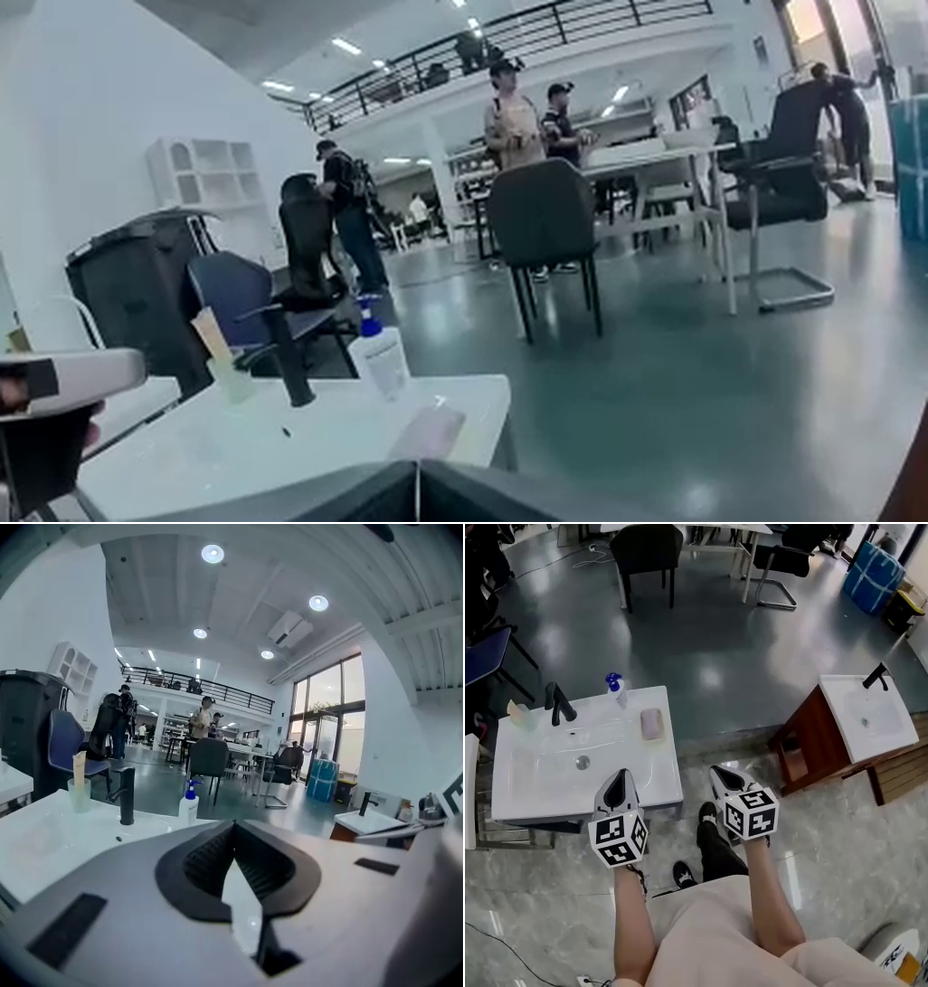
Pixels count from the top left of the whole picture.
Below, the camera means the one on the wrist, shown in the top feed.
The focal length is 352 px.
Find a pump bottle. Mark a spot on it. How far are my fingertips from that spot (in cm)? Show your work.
Where the fingertips would meet: pixel (395, 455), depth ≈ 10.7 cm
Pump bottle: pixel (375, 354), depth ≈ 45.0 cm
Forward = object depth − fingertip depth = 45.0 − 10.7 = 34.3 cm
Right of the fingertips ≈ -4.8 cm
Down from the fingertips ≈ 3.2 cm
Distance = √(forward² + right² + down²) = √(34.3² + (-4.8)² + 3.2²) = 34.8 cm
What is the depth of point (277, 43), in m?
5.75
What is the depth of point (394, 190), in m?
6.22
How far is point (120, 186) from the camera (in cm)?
195.9
